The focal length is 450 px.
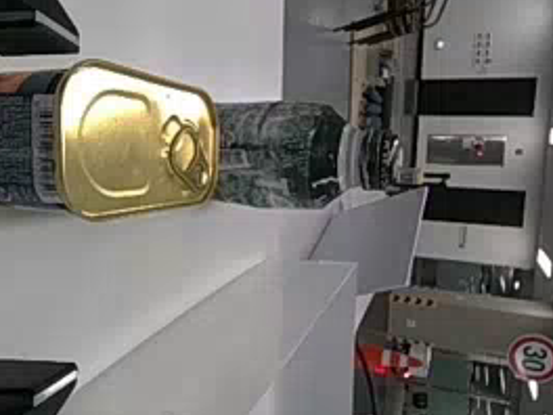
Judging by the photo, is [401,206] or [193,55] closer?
[193,55]

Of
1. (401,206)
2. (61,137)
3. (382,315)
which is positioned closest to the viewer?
(61,137)

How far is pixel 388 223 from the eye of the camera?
942 mm

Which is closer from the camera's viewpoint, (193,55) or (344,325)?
(193,55)

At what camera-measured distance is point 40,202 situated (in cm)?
16.2

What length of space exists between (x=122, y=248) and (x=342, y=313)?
25.0 centimetres

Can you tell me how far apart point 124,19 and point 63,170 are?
0.438ft

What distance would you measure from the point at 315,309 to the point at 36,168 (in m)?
0.204

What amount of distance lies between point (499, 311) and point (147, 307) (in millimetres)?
8286

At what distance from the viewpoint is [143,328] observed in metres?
0.281

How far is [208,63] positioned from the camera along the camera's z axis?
332 mm

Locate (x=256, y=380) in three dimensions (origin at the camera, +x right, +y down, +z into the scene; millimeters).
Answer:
(-10, 85, 223)

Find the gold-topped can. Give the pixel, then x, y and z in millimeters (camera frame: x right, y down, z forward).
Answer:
[135, 143], at (-56, -25, 182)

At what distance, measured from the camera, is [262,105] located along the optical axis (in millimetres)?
288

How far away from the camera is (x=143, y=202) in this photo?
0.624ft

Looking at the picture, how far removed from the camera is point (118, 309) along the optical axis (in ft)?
0.852

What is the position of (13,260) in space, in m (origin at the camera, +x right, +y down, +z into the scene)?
(-0.112, 0.023, 0.196)

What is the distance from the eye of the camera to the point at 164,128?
0.199m
